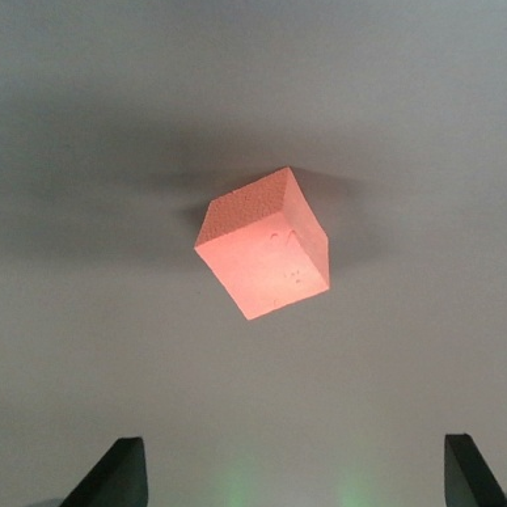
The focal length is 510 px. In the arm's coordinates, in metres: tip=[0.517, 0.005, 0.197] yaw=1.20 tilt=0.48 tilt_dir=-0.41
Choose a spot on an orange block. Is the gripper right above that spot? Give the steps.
Orange block: at (263, 244)
Where the gripper would land: (315, 171)
Gap right in the picture ≈ -0.030 m
Gap up in the picture ≈ -0.021 m
Picture right, in the arm's axes = (cos(yaw), sin(yaw)) = (cos(1.20), sin(1.20)) = (0.362, 0.932)
Picture up, in the arm's axes = (-sin(yaw), cos(yaw)) = (-0.932, 0.362)
Move = gap right × picture right + gap up × picture up = -0.030 × (0.362, 0.932) + (-0.021) × (-0.932, 0.362) = (0.009, -0.036) m
Goal = tip + move = (0.517, 0.005) + (0.009, -0.036) = (0.526, -0.031) m
Length of the move = √(0.009² + (-0.036)²) = 0.037 m
Lined up (within 0.02 m)? 0.037 ≥ 0.02, so no
